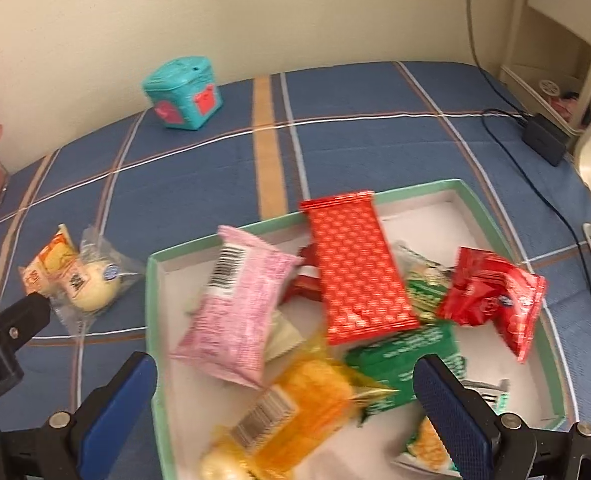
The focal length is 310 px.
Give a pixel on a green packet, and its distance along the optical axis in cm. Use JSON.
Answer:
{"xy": [407, 357], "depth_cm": 16.9}

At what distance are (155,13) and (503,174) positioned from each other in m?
0.537

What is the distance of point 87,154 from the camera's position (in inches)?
15.97

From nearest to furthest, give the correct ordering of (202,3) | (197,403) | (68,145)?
(197,403) → (202,3) → (68,145)

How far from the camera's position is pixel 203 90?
0.364 meters

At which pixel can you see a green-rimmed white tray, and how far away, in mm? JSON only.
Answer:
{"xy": [463, 192], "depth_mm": 253}

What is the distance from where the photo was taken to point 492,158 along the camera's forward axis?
1.001ft

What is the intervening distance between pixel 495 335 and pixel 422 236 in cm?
10.7

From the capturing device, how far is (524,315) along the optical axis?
6.35 inches

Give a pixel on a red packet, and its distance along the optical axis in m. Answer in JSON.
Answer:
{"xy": [498, 296], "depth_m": 0.171}

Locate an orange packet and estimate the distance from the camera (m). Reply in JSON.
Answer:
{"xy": [301, 407], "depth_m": 0.149}

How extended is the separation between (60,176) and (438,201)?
0.535 meters

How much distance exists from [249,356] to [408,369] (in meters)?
0.099

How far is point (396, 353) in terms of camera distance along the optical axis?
0.172 m

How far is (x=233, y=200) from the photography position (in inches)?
11.93

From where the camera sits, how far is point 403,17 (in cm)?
40.3

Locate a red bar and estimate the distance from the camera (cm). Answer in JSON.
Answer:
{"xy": [352, 267], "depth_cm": 20.8}

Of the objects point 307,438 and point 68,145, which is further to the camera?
point 68,145

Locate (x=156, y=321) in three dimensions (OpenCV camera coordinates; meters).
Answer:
(-0.110, 0.063, 0.221)

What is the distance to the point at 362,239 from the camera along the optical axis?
22.0 cm

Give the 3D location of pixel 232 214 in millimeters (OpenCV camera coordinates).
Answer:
(-60, -25, 293)

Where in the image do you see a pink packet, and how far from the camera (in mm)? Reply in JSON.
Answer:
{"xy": [241, 307], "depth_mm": 183}

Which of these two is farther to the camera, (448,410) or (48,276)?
(48,276)
